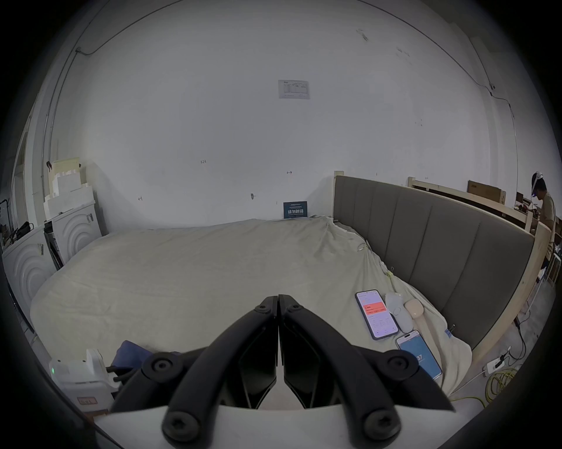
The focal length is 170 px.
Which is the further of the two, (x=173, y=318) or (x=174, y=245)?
(x=174, y=245)

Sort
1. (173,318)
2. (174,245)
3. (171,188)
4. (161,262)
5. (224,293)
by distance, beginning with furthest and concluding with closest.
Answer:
(171,188), (174,245), (161,262), (224,293), (173,318)

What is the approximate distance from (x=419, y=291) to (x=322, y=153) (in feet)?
3.448

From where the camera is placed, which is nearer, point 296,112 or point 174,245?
point 174,245

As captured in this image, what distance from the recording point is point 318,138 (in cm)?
107.8

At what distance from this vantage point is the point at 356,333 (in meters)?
0.323

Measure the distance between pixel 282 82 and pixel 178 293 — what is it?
54.23 inches

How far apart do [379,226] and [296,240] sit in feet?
1.300

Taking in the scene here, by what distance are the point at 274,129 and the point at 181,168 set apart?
728 mm

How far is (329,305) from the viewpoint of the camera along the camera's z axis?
1.382 feet

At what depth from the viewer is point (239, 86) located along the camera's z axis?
89.2 centimetres

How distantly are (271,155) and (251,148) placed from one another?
14.8 centimetres

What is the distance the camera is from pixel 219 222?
120.5 centimetres

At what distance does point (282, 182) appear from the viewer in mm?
1165

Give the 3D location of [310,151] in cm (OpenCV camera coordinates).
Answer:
(20.6, -52.4, 110.7)

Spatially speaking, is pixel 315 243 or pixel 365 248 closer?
pixel 365 248

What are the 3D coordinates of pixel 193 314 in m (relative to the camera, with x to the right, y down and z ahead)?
(-0.251, 0.258, 0.389)

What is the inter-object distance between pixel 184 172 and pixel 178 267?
2.548 ft

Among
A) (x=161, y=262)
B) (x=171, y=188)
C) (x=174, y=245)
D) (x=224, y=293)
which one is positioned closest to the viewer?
(x=224, y=293)

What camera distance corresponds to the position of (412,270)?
1.351 ft

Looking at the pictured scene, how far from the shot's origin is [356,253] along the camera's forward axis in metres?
0.641

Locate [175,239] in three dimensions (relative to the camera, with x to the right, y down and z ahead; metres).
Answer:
(-0.648, 0.090, 0.885)

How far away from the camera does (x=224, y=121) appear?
38.34 inches
